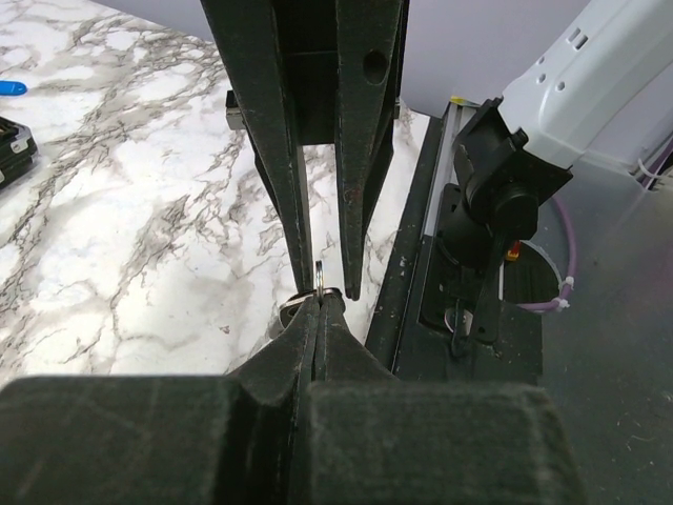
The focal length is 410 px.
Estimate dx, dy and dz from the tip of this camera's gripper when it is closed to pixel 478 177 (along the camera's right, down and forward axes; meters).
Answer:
(0.113, -0.080, 0.165)

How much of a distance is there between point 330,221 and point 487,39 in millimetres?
350

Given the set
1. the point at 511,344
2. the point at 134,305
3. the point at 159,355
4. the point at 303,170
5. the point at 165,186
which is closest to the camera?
the point at 303,170

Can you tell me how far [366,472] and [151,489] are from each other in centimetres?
1.5

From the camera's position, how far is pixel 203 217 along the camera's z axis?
38.9cm

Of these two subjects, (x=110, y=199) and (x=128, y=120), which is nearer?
(x=110, y=199)

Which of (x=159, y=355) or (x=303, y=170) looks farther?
(x=159, y=355)

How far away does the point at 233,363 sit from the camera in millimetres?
308

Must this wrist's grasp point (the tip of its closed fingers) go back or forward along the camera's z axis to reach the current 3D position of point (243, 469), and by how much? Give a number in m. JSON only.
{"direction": "back", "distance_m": 0.103}

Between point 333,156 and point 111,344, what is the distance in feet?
1.005

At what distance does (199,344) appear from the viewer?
1.021 feet

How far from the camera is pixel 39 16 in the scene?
55.0 centimetres

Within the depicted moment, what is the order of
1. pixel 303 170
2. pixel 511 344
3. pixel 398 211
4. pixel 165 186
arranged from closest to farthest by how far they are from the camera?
pixel 303 170
pixel 511 344
pixel 165 186
pixel 398 211

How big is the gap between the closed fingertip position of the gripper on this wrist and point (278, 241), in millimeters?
248

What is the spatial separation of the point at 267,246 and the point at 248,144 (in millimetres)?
151

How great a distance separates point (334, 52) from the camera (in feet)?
0.479

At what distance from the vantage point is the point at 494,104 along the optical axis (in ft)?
1.033

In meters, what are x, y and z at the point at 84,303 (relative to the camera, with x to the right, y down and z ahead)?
(-0.196, 0.035, 0.314)

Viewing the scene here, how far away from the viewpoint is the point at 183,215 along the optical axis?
38.6cm

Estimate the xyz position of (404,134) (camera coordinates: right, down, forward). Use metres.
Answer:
(0.086, -0.163, 0.545)

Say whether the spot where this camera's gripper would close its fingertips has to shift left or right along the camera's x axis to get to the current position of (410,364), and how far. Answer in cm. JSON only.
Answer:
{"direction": "right", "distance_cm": 6.5}

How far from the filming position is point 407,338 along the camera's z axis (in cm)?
35.5

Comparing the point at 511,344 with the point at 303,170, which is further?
the point at 511,344

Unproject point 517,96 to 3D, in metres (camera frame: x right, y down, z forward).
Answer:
(0.128, -0.116, 0.293)

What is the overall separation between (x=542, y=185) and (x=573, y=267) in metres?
0.170

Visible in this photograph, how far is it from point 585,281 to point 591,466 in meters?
0.195

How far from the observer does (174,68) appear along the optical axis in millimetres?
536
